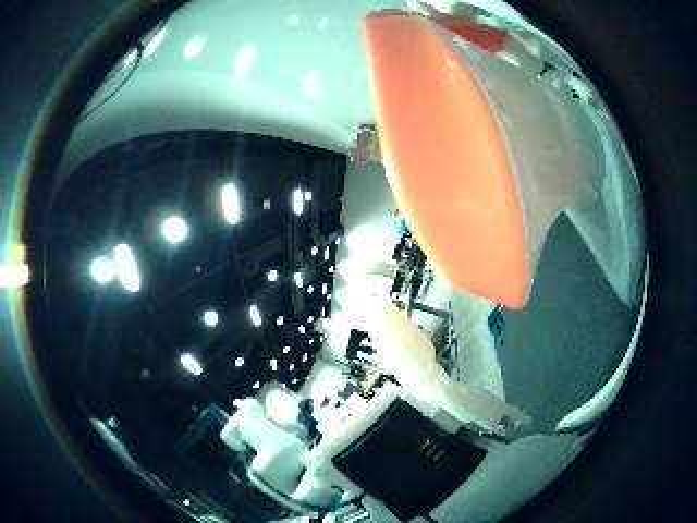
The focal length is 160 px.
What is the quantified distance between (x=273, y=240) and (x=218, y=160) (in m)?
2.326

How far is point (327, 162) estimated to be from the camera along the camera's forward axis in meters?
5.082

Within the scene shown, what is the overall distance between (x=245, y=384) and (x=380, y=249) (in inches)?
262.07

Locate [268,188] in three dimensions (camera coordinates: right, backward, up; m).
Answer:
(-1.840, -3.513, 1.677)

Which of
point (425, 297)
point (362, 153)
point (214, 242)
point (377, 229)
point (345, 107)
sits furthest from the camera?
point (377, 229)

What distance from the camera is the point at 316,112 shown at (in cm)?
153.2

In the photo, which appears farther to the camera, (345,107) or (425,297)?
(425,297)

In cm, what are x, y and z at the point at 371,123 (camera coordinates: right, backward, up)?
(31.6, -172.7, 174.8)

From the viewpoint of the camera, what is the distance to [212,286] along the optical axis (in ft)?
9.268

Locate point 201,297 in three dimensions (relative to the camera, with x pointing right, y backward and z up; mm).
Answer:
(-2959, -2619, -779)

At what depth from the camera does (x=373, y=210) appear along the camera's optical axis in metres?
5.789

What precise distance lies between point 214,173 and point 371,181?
4.799 meters

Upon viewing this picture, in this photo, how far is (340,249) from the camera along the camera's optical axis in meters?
7.059

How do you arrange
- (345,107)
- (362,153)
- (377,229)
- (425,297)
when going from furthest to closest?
1. (377,229)
2. (425,297)
3. (362,153)
4. (345,107)

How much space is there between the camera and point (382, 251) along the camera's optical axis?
5.970 metres

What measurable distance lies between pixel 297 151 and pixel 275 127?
185.4cm

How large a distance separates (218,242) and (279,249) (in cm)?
177.4

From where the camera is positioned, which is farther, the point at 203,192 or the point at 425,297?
the point at 425,297

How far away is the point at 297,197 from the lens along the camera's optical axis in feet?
13.738

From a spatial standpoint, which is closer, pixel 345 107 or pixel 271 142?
pixel 345 107

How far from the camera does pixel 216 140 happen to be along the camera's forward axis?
6.713 feet

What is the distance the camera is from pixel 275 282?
454.3 cm

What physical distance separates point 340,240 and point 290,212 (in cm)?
296.9
